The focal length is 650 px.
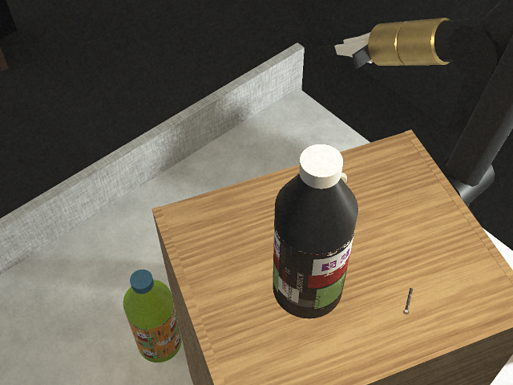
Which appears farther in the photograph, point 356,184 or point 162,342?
point 162,342

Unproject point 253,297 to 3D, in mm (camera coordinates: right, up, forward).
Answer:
(-3, -95, 589)

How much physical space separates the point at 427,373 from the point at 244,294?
178 millimetres

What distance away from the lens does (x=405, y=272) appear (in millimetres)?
604

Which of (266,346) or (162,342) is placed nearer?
(266,346)

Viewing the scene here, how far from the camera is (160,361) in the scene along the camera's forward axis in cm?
99.7

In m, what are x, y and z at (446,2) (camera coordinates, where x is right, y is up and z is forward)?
(0.645, 0.647, 2.213)

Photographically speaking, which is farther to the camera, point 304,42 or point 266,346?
point 304,42

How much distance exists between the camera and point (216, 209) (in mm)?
650

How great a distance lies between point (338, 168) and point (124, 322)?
0.688 meters

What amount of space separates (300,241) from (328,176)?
6.3 centimetres

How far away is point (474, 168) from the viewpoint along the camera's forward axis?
967mm

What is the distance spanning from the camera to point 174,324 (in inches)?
37.36

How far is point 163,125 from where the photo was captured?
1167 millimetres

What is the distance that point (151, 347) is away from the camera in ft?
3.139

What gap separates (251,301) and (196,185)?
25.27 inches

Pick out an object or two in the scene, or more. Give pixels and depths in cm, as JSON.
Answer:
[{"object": "bottle", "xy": [152, 318], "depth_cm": 89.1}]

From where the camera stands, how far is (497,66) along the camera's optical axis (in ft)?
2.763
